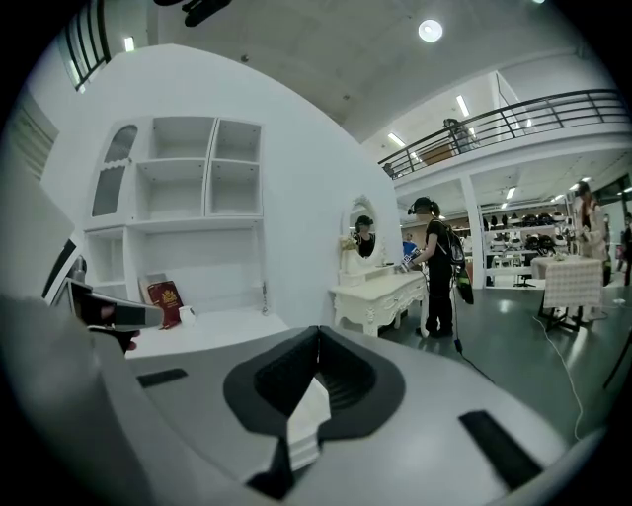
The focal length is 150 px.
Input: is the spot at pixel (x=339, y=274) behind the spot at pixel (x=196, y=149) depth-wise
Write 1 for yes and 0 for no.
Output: 1
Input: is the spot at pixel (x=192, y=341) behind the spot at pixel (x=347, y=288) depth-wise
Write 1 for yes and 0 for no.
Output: 0
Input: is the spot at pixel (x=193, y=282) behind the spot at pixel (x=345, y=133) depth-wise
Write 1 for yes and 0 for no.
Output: 0
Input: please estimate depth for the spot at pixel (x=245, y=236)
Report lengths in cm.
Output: approximately 93.3 centimeters
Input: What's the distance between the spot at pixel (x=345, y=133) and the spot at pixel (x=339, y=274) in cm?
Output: approximately 167.9 centimeters
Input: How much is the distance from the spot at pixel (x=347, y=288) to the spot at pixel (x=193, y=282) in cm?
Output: approximately 109.7 centimeters
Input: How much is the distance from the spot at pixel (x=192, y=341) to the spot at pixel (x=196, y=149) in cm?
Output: approximately 114.0 centimeters
